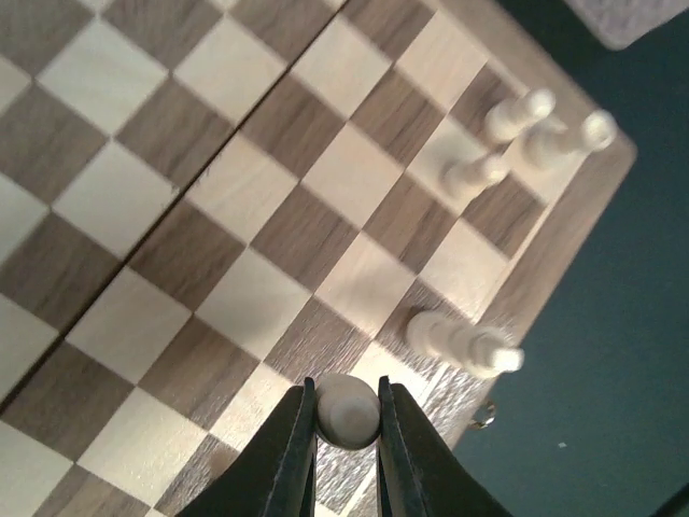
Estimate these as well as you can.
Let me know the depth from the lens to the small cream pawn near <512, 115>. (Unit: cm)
16.4 centimeters
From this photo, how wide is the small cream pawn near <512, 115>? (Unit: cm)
1.4 centimeters
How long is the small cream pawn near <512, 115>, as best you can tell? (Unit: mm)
28 millimeters
